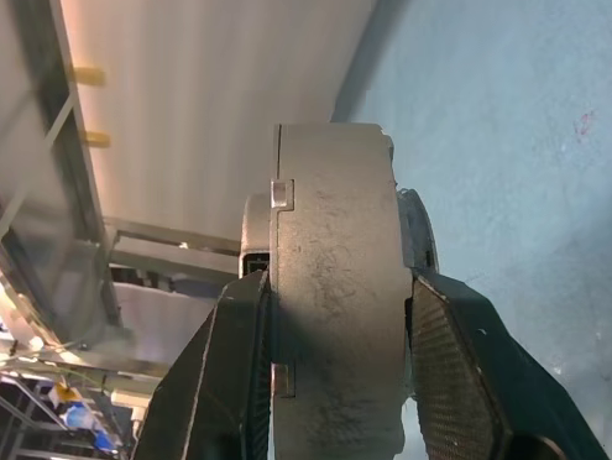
Q: I'm wondering how far the surface at (582, 249) is from the grey side wall at (225, 68).
A. 157 millimetres
B. 319 millimetres
C. 649 millimetres
A: C
Q: Estimate the distance from the camera to the grey side wall at (225, 68).
A. 746 millimetres
B. 1419 millimetres
C. 5134 millimetres
D. 2700 millimetres
A: A
Q: Give the 3D distance separating the surface at (479, 59) and the surface at (362, 277).
A. 790 millimetres
B. 395 millimetres
C. 558 millimetres
D. 279 millimetres
A: D
Q: How far does the camera sit from the surface at (442, 286)?
A. 182 millimetres
B. 84 millimetres
A: B
Q: Which is nearest the camera out of the surface at (362, 277) and the surface at (582, 249)?
A. the surface at (362, 277)
B. the surface at (582, 249)
A: A
Q: Please report the distance between the lens and the surface at (534, 277).
A. 222 millimetres
B. 118 millimetres
C. 63 millimetres
A: A
Q: i need the depth for the surface at (144, 99)
A. 787 millimetres
B. 170 millimetres
C. 366 millimetres
D. 1691 millimetres
A: A
